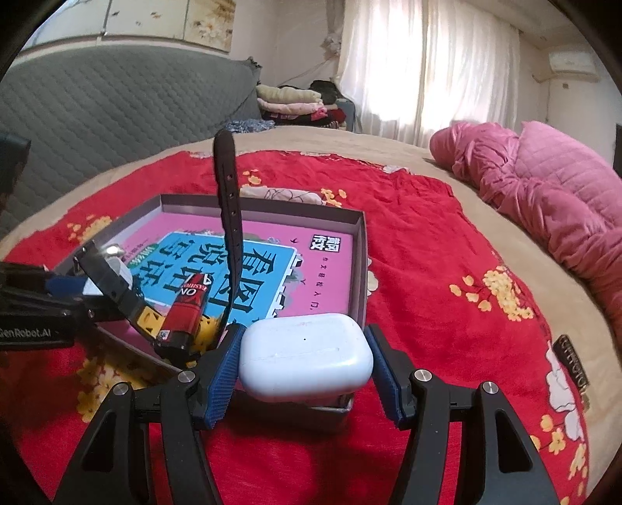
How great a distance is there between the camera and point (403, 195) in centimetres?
41.9

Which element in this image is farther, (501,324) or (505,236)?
(505,236)

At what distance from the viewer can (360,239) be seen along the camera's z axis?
0.238m

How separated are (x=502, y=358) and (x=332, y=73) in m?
2.965

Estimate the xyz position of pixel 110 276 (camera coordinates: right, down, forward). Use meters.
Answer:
(-0.123, 0.006, 0.113)

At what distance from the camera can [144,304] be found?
0.439 ft

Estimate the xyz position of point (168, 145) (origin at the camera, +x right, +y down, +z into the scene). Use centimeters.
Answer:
(-62.6, -55.2, 85.6)

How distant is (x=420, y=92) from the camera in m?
1.846

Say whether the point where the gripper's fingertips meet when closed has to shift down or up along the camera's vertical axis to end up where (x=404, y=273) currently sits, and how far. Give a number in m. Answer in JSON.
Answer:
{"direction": "up", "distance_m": 0.030}

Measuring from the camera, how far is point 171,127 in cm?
84.2

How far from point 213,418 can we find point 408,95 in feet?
9.442

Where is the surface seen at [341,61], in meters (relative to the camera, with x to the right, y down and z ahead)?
(0.376, -2.229, 1.885)

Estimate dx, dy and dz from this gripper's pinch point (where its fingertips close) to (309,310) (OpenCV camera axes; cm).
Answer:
(0.1, -0.3, 5.2)

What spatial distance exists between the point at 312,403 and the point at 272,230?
0.716 feet

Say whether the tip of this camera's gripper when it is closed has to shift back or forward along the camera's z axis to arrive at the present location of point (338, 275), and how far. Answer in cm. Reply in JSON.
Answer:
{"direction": "forward", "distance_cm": 8.8}

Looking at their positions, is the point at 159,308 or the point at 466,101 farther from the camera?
the point at 466,101

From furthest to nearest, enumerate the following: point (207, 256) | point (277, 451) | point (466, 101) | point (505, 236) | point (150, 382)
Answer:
point (466, 101) > point (505, 236) > point (207, 256) > point (150, 382) > point (277, 451)

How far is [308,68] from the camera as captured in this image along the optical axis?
2025mm

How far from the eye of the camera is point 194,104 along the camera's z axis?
36.88 inches

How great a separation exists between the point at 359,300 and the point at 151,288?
0.179 metres

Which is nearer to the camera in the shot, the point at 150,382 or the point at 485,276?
the point at 150,382

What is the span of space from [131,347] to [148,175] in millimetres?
565

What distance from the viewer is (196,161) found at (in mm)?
569

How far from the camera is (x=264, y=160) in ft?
1.835

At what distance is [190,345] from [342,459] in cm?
10.5

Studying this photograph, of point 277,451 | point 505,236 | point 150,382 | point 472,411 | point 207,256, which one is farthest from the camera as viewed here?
point 505,236

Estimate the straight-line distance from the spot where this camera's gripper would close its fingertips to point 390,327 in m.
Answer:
0.082
